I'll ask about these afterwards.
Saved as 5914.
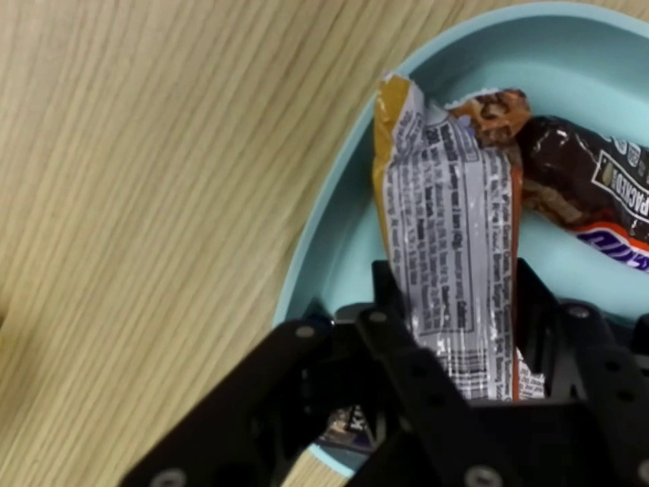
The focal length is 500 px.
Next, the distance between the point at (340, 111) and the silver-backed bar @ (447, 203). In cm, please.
approximately 6.1 cm

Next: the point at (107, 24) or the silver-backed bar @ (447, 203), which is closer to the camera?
the silver-backed bar @ (447, 203)

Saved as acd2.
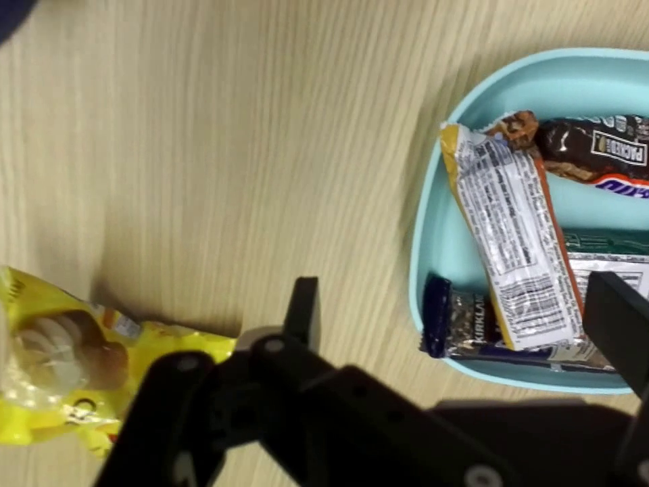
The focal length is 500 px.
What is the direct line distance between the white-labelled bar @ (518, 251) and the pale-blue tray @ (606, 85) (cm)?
approximately 9.6 cm

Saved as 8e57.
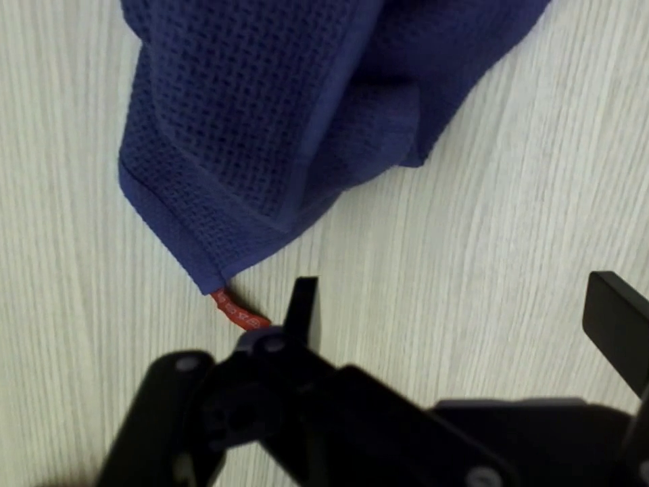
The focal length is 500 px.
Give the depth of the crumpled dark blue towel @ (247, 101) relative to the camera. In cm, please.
approximately 18.8 cm

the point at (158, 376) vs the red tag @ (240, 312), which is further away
the red tag @ (240, 312)

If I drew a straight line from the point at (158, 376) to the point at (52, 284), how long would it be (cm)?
approximately 26.1 cm

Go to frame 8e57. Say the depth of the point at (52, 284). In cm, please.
approximately 32.9 cm

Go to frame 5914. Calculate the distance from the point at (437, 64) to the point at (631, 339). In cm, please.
approximately 9.8 cm

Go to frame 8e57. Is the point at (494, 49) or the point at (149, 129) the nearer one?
the point at (494, 49)

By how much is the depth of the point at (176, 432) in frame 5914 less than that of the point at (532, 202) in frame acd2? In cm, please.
13.3 cm

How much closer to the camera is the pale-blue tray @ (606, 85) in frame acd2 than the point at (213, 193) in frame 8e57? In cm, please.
4.4 cm

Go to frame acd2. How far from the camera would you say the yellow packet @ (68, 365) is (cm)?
approximately 26.4 cm

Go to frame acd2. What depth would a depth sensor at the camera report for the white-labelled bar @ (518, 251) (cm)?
approximately 23.2 cm

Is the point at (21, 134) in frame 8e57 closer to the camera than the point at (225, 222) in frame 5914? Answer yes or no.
no

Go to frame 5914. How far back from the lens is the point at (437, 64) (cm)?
approximately 15.7 cm

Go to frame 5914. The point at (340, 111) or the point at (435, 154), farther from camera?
the point at (340, 111)

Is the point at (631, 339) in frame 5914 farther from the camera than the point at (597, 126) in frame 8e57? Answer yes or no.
no

